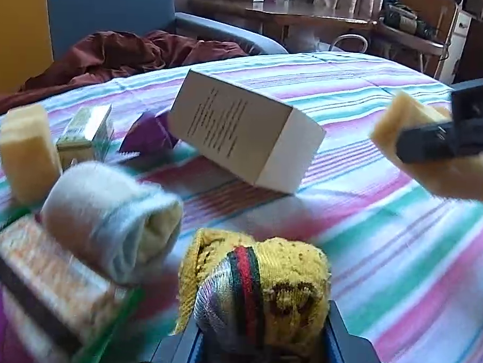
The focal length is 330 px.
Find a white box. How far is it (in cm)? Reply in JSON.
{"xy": [246, 129], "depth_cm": 18.9}
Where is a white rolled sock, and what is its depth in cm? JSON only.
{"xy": [117, 220], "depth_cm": 13.4}
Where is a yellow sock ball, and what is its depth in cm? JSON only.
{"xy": [267, 303], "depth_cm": 9.2}
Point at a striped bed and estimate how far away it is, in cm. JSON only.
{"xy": [406, 255], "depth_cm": 18.7}
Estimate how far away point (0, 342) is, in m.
0.09
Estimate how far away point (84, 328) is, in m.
0.11
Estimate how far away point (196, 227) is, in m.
0.19
